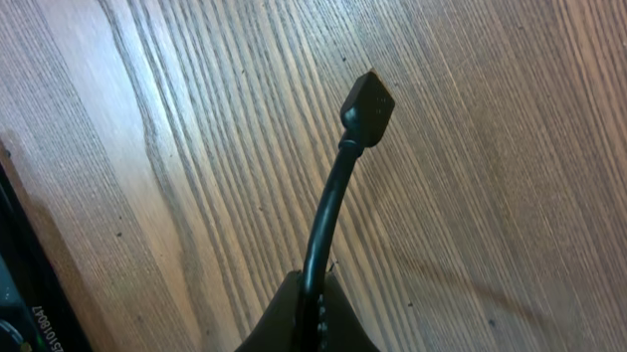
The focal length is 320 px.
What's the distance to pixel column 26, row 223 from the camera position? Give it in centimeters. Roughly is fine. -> 23 centimeters.
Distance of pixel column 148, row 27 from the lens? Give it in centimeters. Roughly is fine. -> 20 centimeters.
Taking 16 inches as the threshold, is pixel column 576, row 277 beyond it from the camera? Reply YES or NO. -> NO.
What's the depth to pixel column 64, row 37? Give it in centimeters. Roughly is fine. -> 21 centimeters.
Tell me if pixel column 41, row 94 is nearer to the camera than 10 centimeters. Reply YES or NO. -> NO.
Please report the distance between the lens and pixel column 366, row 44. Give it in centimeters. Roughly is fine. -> 18 centimeters.
